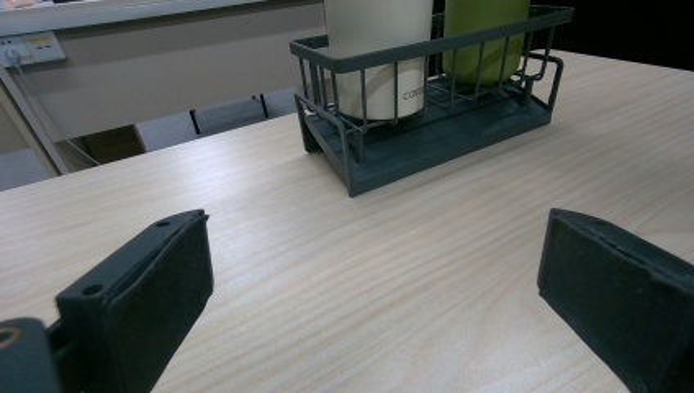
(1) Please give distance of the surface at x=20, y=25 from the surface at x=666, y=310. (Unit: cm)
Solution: 156.3
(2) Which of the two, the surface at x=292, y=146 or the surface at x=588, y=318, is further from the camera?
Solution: surface at x=292, y=146
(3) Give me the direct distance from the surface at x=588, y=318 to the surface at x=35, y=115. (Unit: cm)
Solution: 163.5
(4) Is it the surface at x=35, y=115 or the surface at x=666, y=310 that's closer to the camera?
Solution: surface at x=666, y=310
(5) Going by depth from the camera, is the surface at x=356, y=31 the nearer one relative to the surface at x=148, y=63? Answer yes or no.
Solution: yes
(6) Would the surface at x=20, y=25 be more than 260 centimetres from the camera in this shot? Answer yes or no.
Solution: no
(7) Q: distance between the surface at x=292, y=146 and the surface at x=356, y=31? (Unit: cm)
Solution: 15.3
